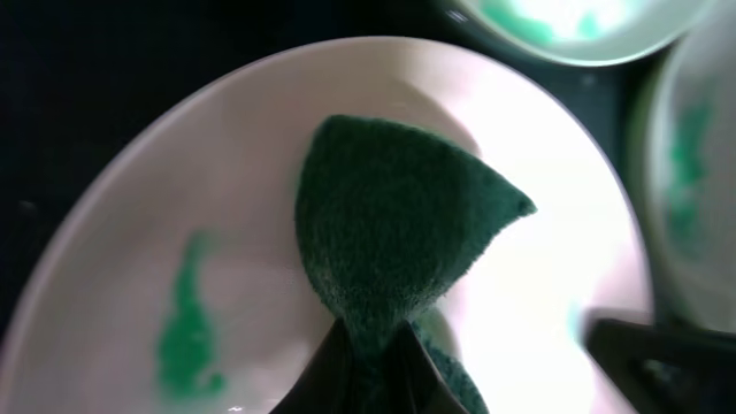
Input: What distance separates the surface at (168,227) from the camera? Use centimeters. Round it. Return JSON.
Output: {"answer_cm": 9}
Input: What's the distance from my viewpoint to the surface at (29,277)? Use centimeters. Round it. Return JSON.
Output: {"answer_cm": 8}
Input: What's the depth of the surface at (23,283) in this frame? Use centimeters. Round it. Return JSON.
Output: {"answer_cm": 8}
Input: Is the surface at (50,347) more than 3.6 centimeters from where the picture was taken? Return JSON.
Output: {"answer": true}
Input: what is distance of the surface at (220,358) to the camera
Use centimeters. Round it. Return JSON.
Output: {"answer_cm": 10}
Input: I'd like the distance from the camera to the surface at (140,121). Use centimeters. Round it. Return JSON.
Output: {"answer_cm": 9}
